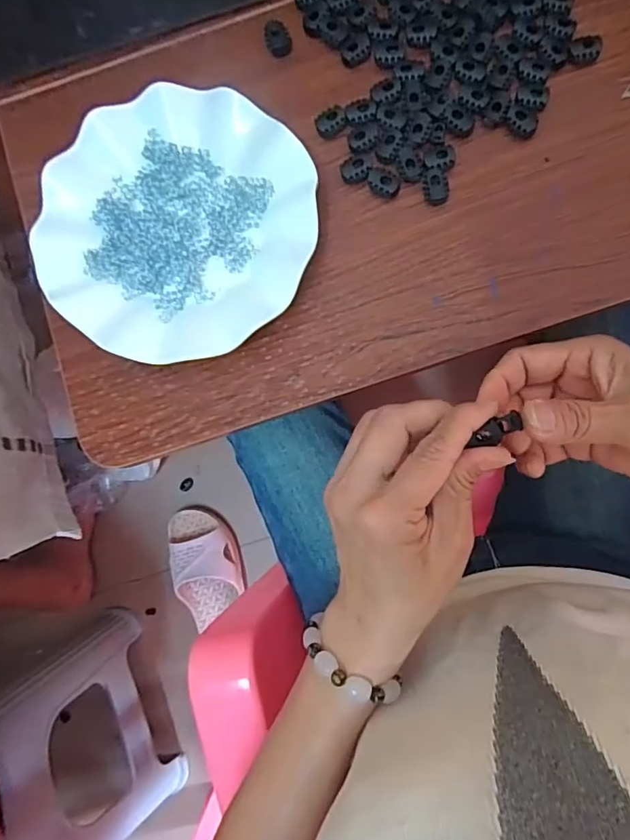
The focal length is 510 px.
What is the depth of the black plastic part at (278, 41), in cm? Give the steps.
Endpoints: (278, 20), (278, 58)
Real span ≈ 2.8 cm
Span in pixels = 58 - 20 = 38 px
Distance from the camera = focal length * real span / span in pixels = 510 * 2.8 / 38 = 37.6 cm
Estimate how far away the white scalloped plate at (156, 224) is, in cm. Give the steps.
Endpoints: (29, 230), (319, 230)
Real span ≈ 19.6 cm
Span in pixels = 319 - 29 = 290 px
Distance from the camera = focal length * real span / span in pixels = 510 * 19.6 / 290 = 34.5 cm
